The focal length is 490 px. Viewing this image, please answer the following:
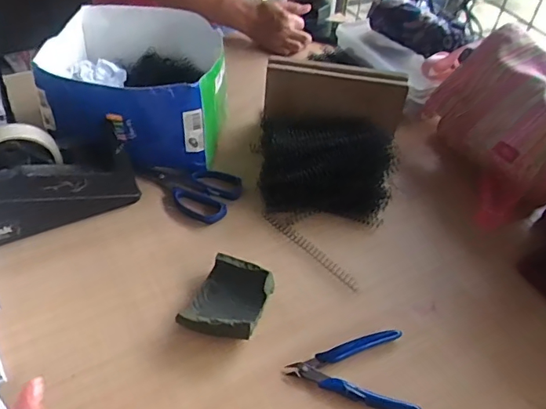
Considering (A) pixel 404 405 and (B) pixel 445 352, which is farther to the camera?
(B) pixel 445 352

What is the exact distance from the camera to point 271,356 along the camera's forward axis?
1.626 feet

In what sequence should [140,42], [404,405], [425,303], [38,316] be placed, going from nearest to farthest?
[404,405] → [38,316] → [425,303] → [140,42]

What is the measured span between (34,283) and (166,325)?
0.541 feet

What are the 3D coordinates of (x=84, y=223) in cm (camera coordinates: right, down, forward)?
(-23.8, 2.4, 61.8)

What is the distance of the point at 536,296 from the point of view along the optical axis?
583 millimetres

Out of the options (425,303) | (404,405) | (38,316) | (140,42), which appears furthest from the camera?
(140,42)

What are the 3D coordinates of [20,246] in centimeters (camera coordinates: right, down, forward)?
(-30.0, 5.0, 58.1)

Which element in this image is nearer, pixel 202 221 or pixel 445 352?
pixel 445 352

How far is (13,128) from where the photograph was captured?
20.82 inches

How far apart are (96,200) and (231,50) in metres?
0.489

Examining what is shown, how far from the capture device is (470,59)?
70.5cm

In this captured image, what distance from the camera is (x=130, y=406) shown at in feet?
1.482

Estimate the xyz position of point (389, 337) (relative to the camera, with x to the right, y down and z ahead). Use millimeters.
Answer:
(124, 141, 519)

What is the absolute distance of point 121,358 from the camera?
48.3 centimetres

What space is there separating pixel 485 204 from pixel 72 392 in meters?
0.550

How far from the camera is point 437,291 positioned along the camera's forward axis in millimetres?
577

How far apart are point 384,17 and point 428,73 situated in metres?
0.170

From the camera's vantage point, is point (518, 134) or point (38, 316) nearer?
point (38, 316)

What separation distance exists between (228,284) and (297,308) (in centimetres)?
8.2

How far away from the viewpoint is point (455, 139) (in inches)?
29.10

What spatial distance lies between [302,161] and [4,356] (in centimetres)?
39.7

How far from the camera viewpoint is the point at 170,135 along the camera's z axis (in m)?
0.628
